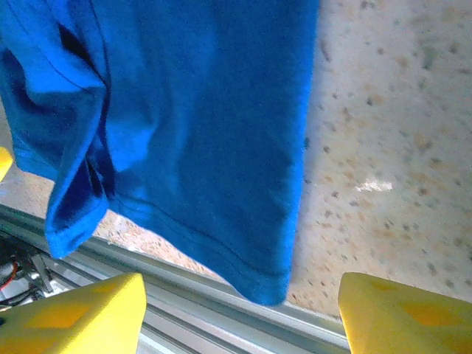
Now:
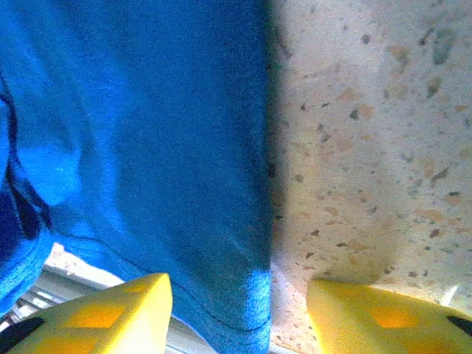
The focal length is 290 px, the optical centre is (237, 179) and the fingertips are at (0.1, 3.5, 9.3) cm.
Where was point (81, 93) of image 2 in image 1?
[169, 76]
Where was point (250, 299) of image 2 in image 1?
[278, 247]
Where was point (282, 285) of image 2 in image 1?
[303, 244]
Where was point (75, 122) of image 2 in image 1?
[158, 102]
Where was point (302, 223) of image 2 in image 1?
[325, 186]
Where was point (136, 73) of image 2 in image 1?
[216, 66]
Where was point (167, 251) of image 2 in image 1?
[212, 210]
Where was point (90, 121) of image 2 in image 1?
[172, 100]
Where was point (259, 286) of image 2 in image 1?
[287, 238]
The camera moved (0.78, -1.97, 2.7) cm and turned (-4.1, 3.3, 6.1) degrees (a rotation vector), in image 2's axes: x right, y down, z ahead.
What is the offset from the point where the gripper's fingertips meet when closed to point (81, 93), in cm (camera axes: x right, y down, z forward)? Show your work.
Match in image 1: (169, 76)
Lens distortion: small
Corrected for the turn = (169, 76) rotated by (4.1, -3.3, -6.1) degrees = (137, 59)
Disparity in x = 137 - 81 = 56 px
Pixels from centre = 137 - 237 = -100 px
Depth = (focal length * move right - pixels from centre * move ahead) / disparity = (290 * 0.78 - (-100) * 2.7) / 56 = (226.2 - (-270)) / 56 = 496.2 / 56 = 8.9 cm
Right of the camera = (x - centre x) * depth / focal length = (81 - 237) * 8.9 / 290 = -4.8 cm
Down from the camera = (y - centre y) * depth / focal length = (93 - 179) * 8.9 / 290 = -2.6 cm
From the fingertips = (right, down, depth) - fingertips = (-4.8, -2.6, 8.9) - (0.1, 3.5, 9.3) = (-4.9, -6.1, -0.4) cm
If I closed now, would that point be between the fingertips? no
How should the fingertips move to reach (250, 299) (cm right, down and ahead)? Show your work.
Match in image 1: (278, 247)
Lens distortion: small
Corrected for the turn = (278, 247) rotated by (4.1, -3.3, -6.1) degrees = (266, 221)
Disparity in y = 221 - 299 = -78 px
Pixels from centre = 221 - 179 = 42 px
Depth = (focal length * move down - pixels from centre * move ahead) / disparity = (290 * (-1.97) - 42 * 2.7) / (-78) = (-571.3 - 113.4) / (-78) = -684.7 / (-78) = 8.8 cm
Right of the camera = (x - centre x) * depth / focal length = (250 - 237) * 8.8 / 290 = 0.4 cm
Down from the camera = (y - centre y) * depth / focal length = (299 - 179) * 8.8 / 290 = 3.6 cm
From the fingertips = (right, down, depth) - fingertips = (0.4, 3.6, 8.8) - (0.1, 3.5, 9.3) = (0.3, 0.1, -0.5) cm
If I closed now, would that point be between the fingertips? yes
